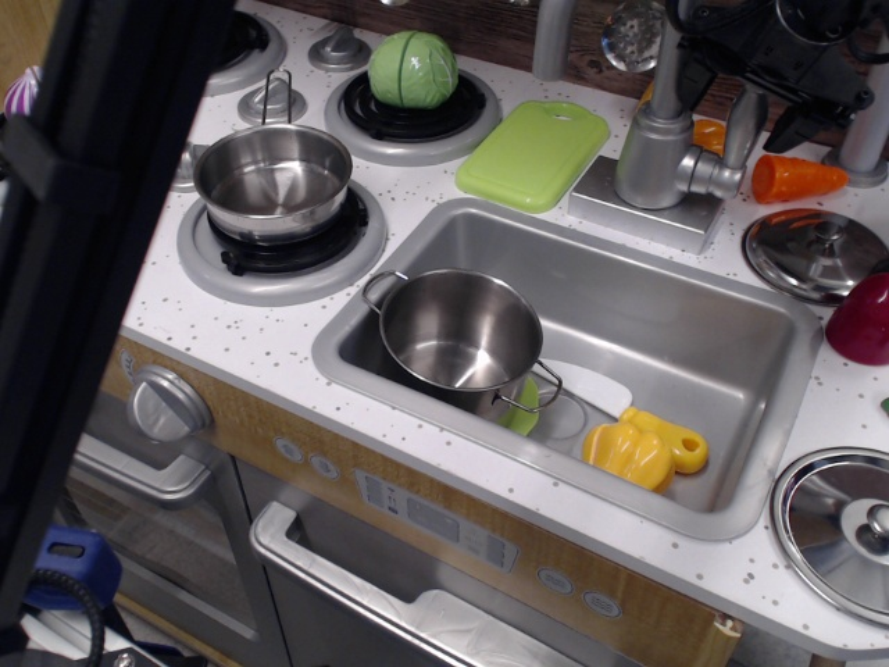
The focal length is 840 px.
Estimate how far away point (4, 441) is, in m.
0.16
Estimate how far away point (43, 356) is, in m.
0.16
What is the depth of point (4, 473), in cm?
16.7
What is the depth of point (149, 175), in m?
0.15
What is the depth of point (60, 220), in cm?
14.7
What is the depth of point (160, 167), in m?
0.16
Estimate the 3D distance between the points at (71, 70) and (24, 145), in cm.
1.9
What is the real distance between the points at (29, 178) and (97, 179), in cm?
1.3
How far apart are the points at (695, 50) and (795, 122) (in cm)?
6.8
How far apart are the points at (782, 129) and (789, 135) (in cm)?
1.3
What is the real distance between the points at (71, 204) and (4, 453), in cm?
5.3
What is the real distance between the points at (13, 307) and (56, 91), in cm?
4.0
